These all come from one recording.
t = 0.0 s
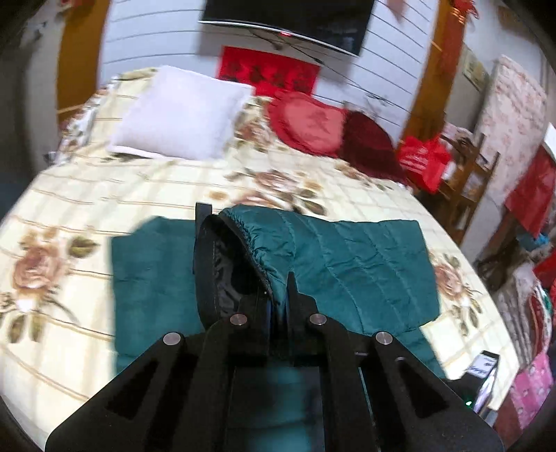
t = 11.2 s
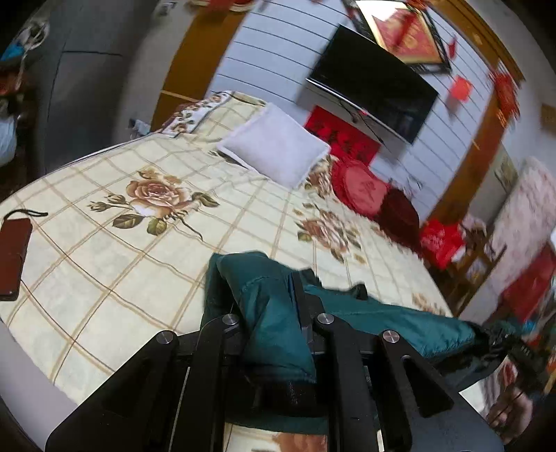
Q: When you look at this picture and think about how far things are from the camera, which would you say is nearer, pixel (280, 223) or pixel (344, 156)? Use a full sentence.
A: Between pixel (344, 156) and pixel (280, 223), the nearer to the camera turns out to be pixel (280, 223).
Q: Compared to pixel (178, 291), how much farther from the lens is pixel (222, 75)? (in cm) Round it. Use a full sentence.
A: Measured from the camera, pixel (222, 75) sits behind pixel (178, 291) by 71 cm.
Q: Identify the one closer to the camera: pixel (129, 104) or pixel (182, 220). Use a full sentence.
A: Looking at pixel (129, 104) and pixel (182, 220), the camera sits closer to pixel (182, 220).
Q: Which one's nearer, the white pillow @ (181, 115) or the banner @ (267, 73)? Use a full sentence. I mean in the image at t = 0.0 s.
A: From the camera's viewpoint, the closer of the white pillow @ (181, 115) and the banner @ (267, 73) is the white pillow.
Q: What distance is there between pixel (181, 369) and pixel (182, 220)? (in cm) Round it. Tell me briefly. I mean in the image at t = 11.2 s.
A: The estimated distance from pixel (182, 220) to pixel (181, 369) is 40 cm.
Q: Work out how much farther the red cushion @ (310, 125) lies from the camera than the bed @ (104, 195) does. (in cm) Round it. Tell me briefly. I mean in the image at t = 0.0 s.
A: Depth-wise, the red cushion @ (310, 125) exceeds the bed @ (104, 195) by 53 cm.
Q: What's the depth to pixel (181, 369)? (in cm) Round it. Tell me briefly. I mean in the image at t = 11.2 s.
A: Looking through the camera, pixel (181, 369) is about 6 cm away.
